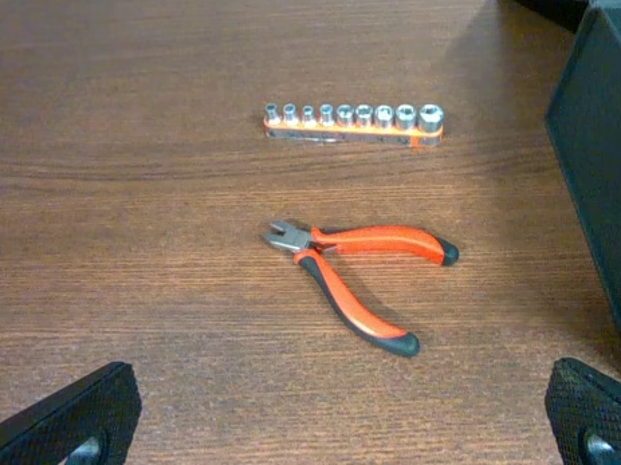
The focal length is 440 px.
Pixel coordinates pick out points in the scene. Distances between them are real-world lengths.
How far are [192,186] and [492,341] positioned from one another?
0.206 metres

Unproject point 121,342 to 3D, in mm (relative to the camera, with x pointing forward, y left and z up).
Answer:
(241, 101, -59)

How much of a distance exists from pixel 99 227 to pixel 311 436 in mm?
185

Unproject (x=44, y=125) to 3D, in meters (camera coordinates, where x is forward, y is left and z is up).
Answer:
(0.346, 0.201, 0.082)

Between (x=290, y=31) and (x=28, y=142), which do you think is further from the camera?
(x=290, y=31)

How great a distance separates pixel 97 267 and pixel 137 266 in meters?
0.025

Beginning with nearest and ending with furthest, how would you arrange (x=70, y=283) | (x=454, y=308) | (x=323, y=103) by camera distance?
1. (x=454, y=308)
2. (x=70, y=283)
3. (x=323, y=103)

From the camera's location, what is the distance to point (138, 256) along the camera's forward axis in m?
0.269

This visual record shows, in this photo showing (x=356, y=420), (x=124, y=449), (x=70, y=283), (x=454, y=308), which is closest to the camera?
(x=124, y=449)

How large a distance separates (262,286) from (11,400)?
0.449 feet

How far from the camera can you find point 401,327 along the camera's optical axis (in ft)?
0.735

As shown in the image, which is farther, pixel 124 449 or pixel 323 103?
pixel 323 103

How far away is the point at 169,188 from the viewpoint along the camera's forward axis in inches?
11.63

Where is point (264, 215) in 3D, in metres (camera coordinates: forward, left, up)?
(0.274, 0.028, 0.011)

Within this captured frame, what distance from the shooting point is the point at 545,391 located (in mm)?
198

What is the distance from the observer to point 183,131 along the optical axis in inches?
12.74

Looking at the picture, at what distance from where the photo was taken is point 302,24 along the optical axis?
1.244ft

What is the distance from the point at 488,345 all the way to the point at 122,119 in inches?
11.76

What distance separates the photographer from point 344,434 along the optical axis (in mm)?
201

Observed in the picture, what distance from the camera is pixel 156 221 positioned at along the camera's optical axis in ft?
0.926

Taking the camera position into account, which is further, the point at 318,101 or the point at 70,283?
the point at 318,101

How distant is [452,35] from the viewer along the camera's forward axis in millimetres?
348

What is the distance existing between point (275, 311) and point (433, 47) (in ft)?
0.813
